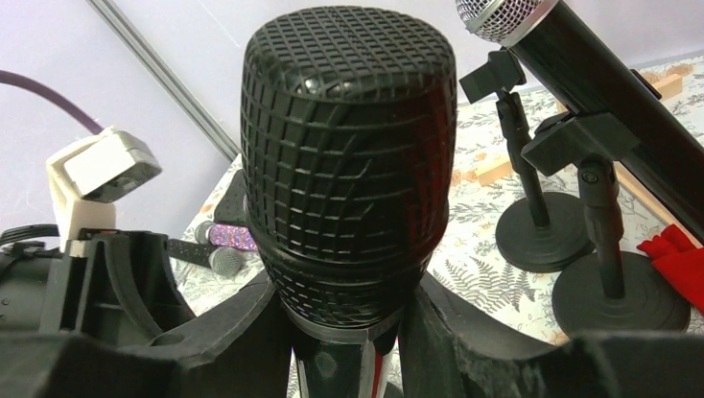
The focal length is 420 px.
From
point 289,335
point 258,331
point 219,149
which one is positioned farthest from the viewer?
point 219,149

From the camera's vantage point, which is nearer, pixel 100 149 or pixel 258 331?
pixel 258 331

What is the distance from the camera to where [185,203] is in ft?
3.193

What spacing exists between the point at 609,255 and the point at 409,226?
32.8cm

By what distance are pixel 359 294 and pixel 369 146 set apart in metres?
0.035

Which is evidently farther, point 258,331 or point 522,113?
point 522,113

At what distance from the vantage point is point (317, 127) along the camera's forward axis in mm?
66

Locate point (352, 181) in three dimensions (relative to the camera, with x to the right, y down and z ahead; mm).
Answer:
(0, -3, 70)

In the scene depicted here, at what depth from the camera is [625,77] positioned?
0.227m

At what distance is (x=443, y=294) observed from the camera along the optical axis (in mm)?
101

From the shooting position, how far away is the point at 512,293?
0.452m

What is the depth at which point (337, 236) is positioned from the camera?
3.01 inches

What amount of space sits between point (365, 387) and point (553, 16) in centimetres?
21.0

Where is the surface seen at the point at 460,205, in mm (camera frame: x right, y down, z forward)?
(151, 10, 579)

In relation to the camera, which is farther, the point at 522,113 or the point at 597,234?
the point at 522,113

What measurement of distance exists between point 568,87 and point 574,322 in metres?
0.252

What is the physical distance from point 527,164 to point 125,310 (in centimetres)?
36.0

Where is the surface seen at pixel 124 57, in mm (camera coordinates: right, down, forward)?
(-487, -303, 884)

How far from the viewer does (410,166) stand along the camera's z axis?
71 mm

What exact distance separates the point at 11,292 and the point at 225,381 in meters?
0.238

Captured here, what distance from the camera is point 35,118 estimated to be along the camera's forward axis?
29.13 inches

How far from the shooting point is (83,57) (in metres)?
0.818

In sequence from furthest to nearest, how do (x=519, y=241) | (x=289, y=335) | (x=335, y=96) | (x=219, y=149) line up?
(x=219, y=149), (x=519, y=241), (x=289, y=335), (x=335, y=96)
